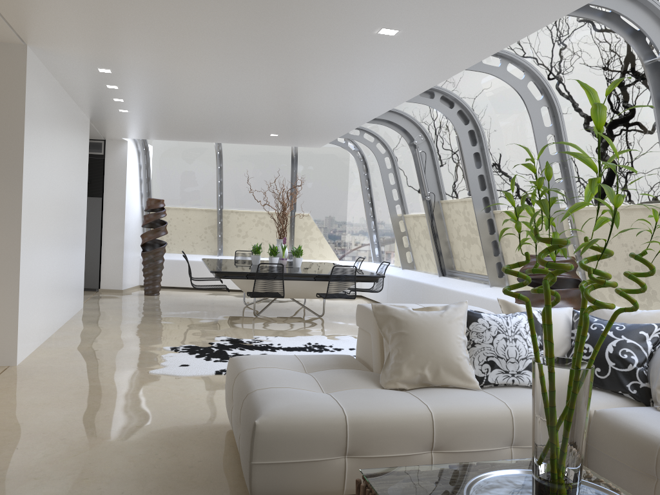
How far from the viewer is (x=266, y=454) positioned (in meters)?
2.67

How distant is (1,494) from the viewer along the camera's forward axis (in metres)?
2.78

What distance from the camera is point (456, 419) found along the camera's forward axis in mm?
2933

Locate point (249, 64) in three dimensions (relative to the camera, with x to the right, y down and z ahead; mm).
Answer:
(-758, -1733, 5401)

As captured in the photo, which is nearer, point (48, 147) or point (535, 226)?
point (535, 226)

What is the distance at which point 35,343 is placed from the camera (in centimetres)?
590

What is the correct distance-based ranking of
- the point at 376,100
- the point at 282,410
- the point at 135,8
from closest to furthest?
the point at 282,410 < the point at 135,8 < the point at 376,100

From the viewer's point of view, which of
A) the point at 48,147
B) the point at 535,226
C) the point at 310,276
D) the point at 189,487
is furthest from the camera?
the point at 310,276

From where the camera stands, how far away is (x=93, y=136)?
34.4ft

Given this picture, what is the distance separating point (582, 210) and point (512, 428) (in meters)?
3.55

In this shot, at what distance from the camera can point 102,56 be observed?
5373 mm

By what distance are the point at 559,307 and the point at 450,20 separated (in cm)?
261

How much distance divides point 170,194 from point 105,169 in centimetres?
155

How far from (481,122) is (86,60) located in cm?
466

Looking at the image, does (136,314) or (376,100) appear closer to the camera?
(376,100)

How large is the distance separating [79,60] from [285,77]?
1998 mm

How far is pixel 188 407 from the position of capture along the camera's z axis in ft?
14.0

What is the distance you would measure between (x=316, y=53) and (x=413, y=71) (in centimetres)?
100

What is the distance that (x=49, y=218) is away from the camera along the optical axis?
629 cm

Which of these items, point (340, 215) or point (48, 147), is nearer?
point (48, 147)

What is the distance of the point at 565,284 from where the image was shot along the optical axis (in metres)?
5.46

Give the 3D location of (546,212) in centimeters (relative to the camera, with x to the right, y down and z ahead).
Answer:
(68, -11, 180)

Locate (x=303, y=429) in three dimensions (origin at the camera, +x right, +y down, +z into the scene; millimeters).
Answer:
(-124, 866, 2718)
